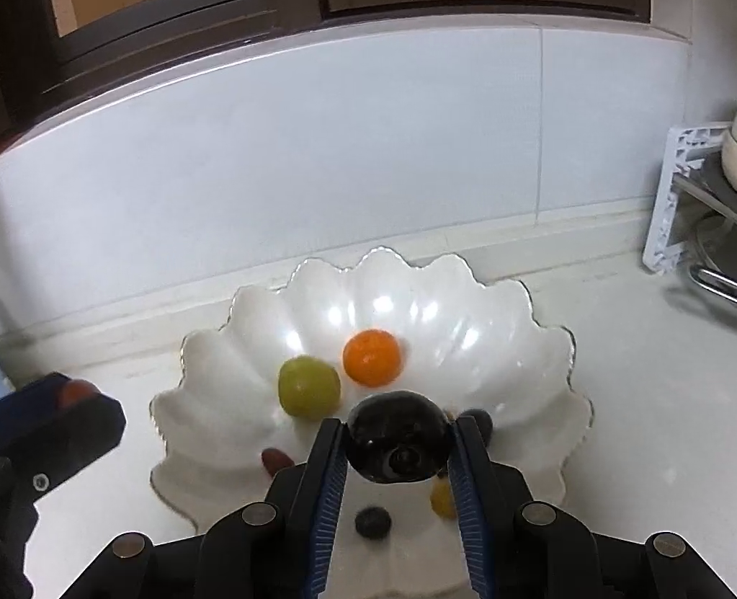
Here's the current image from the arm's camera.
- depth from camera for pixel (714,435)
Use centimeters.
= 25.4
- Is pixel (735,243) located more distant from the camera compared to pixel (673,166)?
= Yes.
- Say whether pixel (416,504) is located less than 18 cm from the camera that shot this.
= No.
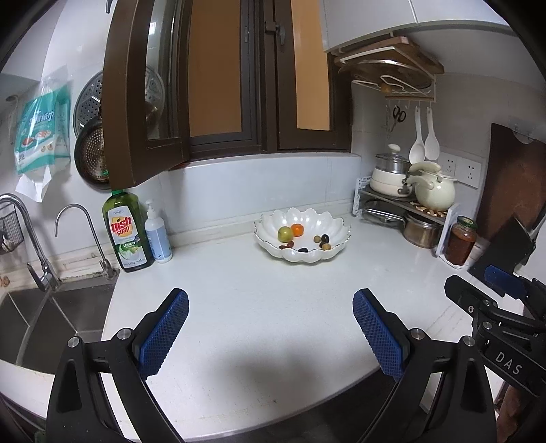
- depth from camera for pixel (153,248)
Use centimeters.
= 53.5
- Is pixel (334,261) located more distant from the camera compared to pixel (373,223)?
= No.
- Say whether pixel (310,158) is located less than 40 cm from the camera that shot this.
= No.
